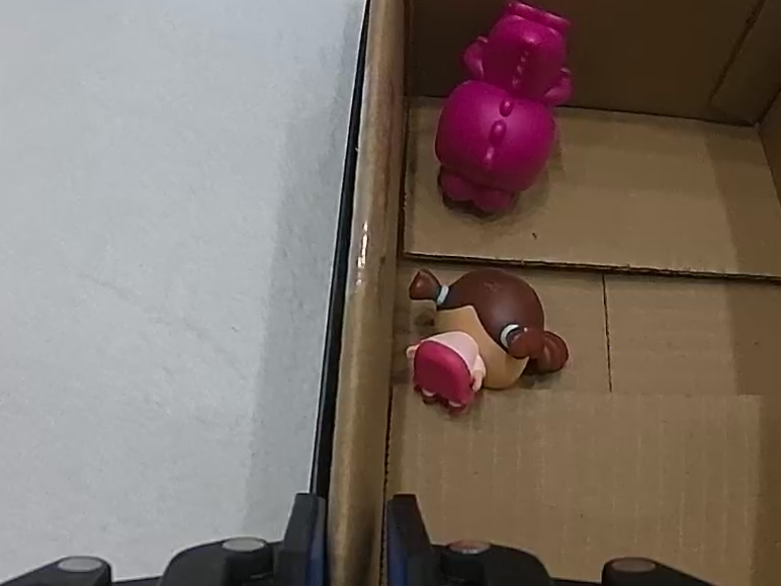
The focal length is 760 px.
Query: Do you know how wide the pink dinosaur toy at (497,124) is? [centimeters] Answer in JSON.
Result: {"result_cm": 3.1}
